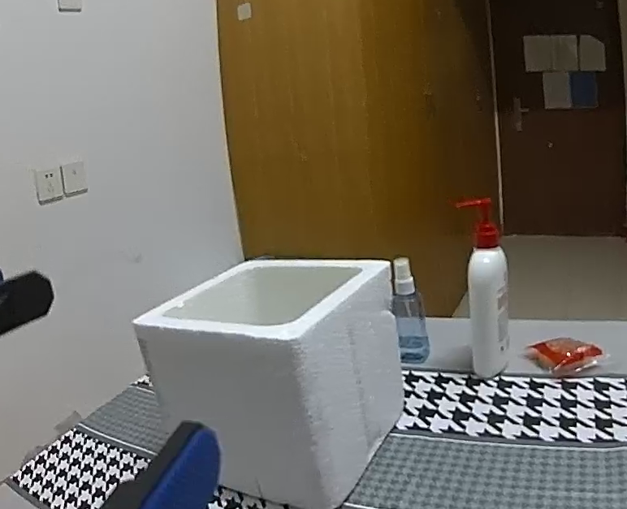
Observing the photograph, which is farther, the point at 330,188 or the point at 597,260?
the point at 597,260

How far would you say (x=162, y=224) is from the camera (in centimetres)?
159.8

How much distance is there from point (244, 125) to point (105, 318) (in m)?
0.86

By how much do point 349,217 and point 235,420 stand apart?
1374mm

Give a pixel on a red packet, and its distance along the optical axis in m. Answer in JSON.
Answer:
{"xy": [564, 354], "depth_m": 0.499}

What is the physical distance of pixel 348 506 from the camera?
373 millimetres

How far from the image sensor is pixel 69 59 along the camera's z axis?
1229 mm

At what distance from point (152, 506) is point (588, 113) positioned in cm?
405.0

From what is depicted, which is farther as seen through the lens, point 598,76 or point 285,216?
point 598,76

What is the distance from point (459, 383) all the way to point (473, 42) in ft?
9.99

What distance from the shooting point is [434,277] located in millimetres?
2258

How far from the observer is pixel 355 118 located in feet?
5.26

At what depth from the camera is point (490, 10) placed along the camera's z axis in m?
3.47

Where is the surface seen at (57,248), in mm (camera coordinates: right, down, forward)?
(-717, -25, 1249)

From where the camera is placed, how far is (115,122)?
55.45 inches

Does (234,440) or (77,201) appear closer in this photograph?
(234,440)

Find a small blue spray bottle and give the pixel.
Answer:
(408, 312)

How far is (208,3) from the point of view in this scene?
170.0 centimetres

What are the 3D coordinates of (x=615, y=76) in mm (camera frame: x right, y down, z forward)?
(2231, -1429, 3138)
